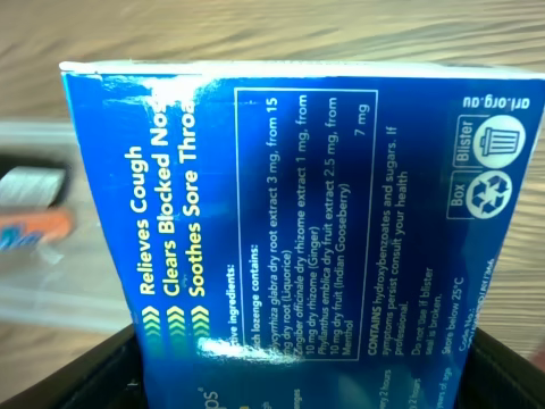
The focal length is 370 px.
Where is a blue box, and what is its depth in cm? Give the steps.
Location: (305, 183)
Edges: (106, 235), (503, 237)
Span in pixels = √((503 - 106)² + (237 - 235)²) = 397 px
Physical span ≈ 7.4 cm
Distance from the camera = focal length × physical span / span in pixels = 370 × 7.4 / 397 = 6.9 cm
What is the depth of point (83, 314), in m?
0.355
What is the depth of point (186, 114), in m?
0.060
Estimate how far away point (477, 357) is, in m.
0.075
